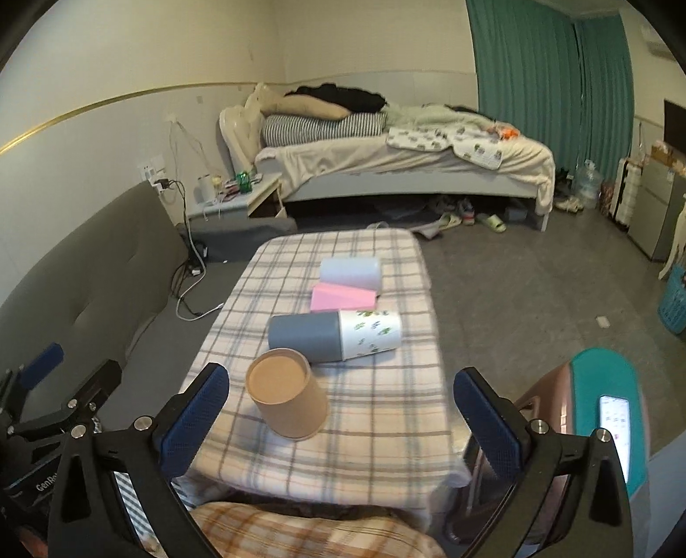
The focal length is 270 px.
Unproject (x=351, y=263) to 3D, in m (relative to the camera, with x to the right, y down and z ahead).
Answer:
(0.015, -0.026, 0.453)

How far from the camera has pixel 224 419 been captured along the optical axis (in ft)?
1.024

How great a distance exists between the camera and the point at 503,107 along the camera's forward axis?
2.237m

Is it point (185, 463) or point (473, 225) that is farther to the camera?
point (473, 225)

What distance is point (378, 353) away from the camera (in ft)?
1.245

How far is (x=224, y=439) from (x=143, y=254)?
856mm

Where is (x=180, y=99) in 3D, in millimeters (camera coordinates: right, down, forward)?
(-887, -1001, 1041)

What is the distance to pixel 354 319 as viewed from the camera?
0.352m

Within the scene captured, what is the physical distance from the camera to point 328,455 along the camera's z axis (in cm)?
26.6

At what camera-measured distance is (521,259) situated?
1.314 m

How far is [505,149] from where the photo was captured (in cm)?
129.1

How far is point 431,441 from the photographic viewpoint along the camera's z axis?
0.857 feet

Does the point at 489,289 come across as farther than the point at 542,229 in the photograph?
No

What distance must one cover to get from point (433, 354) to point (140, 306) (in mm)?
962

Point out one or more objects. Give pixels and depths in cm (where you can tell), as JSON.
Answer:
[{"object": "phone", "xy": [614, 415]}, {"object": "pale blue-white cup", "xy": [352, 274], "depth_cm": 44.4}, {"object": "pink block", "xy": [343, 298], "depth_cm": 40.4}]

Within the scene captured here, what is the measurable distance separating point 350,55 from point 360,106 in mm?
1353

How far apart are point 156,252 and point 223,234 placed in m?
0.295

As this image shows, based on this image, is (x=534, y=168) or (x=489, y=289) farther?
(x=534, y=168)
